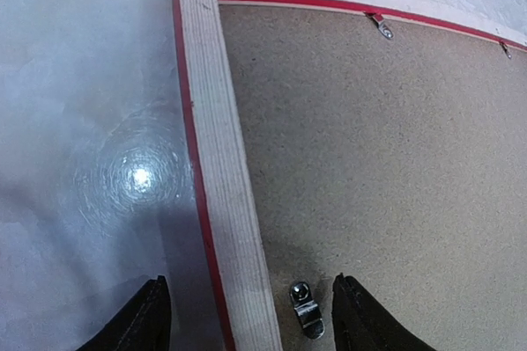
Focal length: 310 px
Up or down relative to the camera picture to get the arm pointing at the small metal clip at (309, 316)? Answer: down
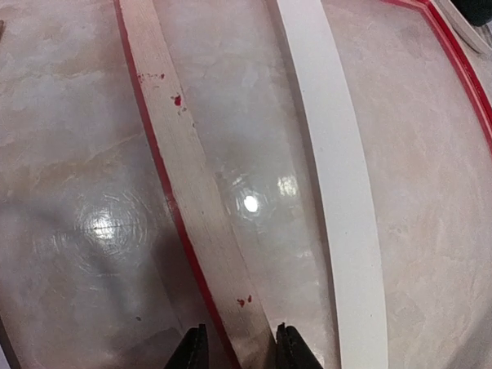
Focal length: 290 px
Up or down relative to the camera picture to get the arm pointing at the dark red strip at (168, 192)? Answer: up
